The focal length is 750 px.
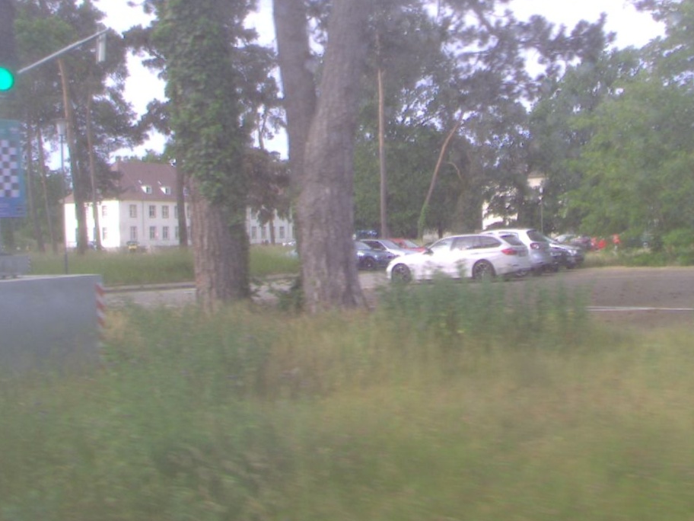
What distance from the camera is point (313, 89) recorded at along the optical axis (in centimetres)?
1011

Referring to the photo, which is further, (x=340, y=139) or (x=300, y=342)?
(x=340, y=139)

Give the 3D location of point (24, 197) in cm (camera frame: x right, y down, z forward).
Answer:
(-296, -56, 709)

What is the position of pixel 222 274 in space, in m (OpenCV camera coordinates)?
(-1.56, 0.17, 9.53)

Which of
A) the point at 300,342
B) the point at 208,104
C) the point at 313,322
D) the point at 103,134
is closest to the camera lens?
the point at 300,342

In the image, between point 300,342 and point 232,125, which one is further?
point 232,125

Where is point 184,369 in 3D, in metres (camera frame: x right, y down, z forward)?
(-1.13, 0.73, 5.35)

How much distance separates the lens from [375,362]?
654 cm

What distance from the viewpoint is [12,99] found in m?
6.82

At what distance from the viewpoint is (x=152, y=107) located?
40.6 m

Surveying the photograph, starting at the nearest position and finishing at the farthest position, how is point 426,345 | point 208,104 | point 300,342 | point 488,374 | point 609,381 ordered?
point 609,381, point 488,374, point 426,345, point 300,342, point 208,104

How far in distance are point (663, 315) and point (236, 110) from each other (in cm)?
655

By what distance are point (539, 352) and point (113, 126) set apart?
6193 centimetres

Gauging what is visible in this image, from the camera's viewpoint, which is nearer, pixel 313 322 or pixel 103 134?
pixel 313 322

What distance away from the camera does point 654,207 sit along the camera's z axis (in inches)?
1126

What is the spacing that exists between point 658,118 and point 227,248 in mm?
19904

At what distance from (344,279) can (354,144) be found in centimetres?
174

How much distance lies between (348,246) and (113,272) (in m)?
18.9

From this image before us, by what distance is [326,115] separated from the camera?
32.0 ft

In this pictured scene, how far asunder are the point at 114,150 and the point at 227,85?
236 feet

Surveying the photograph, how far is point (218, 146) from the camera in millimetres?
9410

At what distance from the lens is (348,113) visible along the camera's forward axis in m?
9.75

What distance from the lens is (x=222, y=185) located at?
9.42 m
